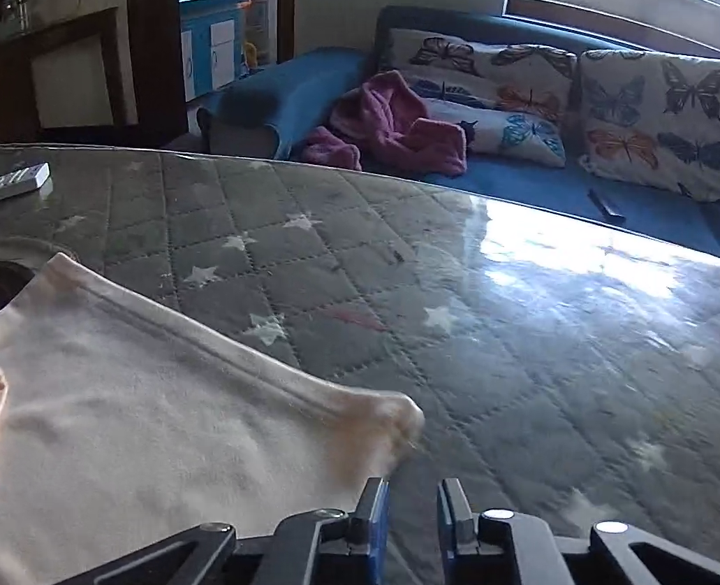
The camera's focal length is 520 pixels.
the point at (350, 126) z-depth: 134.4 cm
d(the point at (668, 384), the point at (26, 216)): 55.3 cm
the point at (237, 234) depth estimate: 38.1 cm
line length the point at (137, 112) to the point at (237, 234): 235.1 cm
